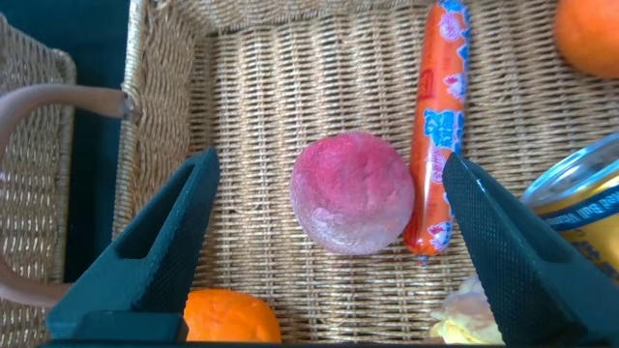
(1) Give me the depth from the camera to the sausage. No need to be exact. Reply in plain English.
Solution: It's 19 centimetres away.
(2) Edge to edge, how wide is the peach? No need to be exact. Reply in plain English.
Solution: 7 centimetres wide.
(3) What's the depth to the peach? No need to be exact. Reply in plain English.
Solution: Its depth is about 16 centimetres.
